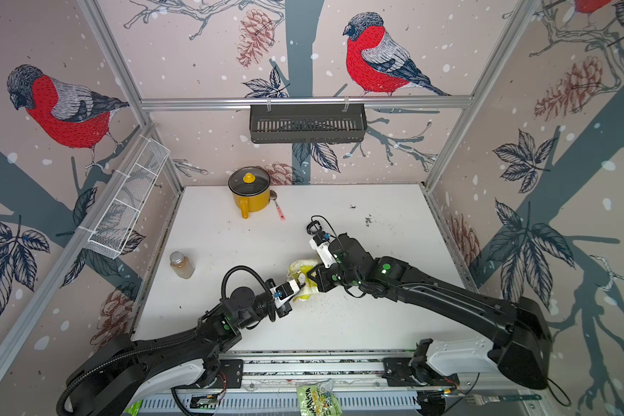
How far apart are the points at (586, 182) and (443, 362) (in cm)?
49.9
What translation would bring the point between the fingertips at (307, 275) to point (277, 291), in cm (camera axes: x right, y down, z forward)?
-8.1, 0.2, -13.8
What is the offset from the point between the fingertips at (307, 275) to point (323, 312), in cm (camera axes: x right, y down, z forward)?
5.9, 14.6, 10.2
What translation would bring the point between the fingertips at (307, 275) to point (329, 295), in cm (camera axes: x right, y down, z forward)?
8.4, 10.3, 13.4
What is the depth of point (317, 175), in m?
1.228
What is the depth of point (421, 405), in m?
0.710
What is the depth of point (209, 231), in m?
1.086
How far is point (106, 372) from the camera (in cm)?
46.0
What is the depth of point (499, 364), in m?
0.446
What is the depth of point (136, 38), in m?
0.796
